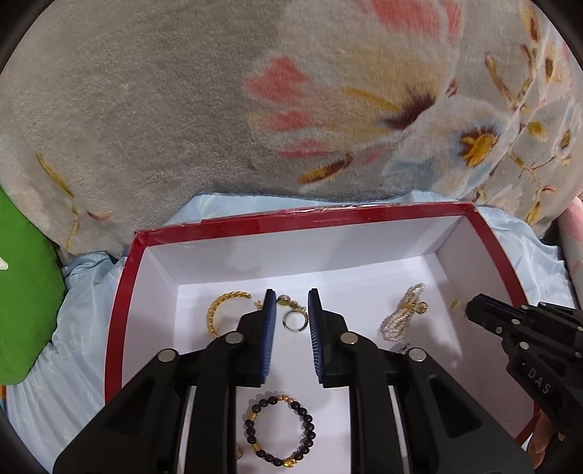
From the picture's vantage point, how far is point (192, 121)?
14.5 centimetres

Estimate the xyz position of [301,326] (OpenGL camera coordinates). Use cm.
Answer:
(1.0, -8.3, -19.6)

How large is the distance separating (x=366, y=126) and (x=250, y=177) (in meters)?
0.117

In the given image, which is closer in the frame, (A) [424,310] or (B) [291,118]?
(B) [291,118]

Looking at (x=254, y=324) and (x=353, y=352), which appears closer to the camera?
(x=353, y=352)

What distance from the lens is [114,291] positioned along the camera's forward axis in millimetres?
189

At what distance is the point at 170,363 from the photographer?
2.33 inches

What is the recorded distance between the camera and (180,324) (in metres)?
0.192

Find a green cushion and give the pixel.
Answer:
[26,299]

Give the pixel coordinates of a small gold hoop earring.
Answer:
(293, 321)

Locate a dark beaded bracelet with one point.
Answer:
[279, 430]

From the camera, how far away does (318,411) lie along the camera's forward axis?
146mm

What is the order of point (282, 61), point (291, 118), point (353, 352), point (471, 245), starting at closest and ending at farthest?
point (353, 352), point (282, 61), point (291, 118), point (471, 245)

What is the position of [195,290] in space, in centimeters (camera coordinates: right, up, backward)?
(-10.1, -5.6, -21.5)

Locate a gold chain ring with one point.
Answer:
(224, 313)

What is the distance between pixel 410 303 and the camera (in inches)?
7.73

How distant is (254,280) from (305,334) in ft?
0.245

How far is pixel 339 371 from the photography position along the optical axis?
0.203 ft

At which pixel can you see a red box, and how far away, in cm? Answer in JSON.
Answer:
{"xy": [310, 218], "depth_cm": 16.9}

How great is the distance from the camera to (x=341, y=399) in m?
0.152

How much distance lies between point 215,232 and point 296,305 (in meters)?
0.104

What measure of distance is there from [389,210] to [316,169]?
0.079 metres
